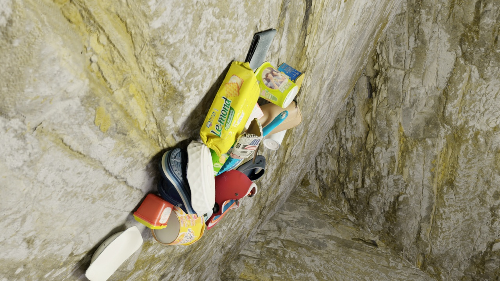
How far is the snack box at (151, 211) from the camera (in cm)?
96.2
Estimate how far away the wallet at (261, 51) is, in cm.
98.5
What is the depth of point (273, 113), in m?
1.180
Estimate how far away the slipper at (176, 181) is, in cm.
95.6
